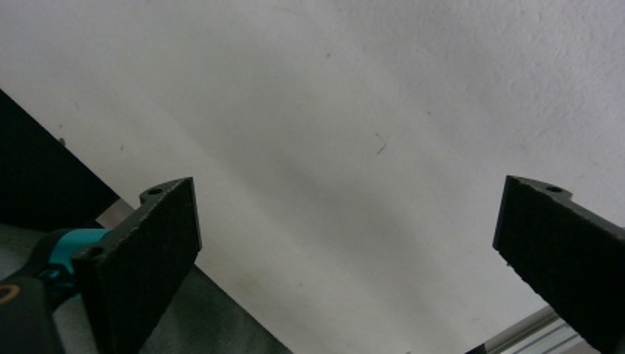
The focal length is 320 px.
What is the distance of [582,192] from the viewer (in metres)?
0.144
